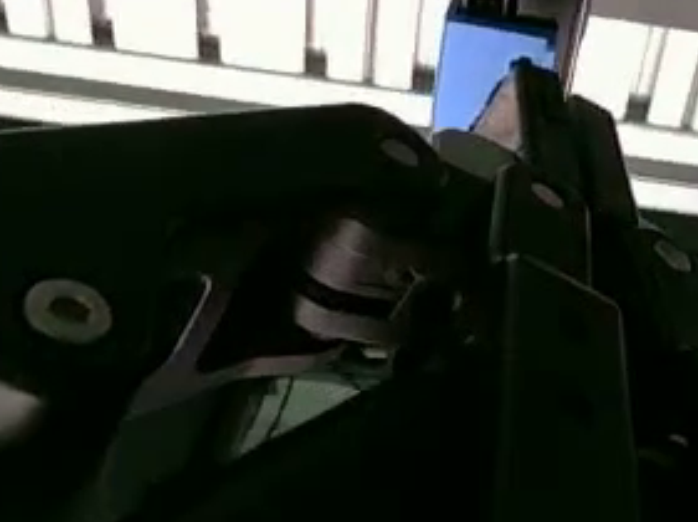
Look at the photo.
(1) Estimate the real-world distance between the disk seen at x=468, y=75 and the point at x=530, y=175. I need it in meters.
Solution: 0.063 m
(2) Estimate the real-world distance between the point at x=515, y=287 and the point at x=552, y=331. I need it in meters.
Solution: 0.006 m
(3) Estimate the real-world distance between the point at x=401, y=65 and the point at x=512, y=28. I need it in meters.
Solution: 0.185 m
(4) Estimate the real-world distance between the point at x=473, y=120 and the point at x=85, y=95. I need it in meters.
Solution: 0.242 m
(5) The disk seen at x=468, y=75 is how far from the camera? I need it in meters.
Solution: 0.179 m
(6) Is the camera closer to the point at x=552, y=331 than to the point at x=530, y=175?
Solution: yep
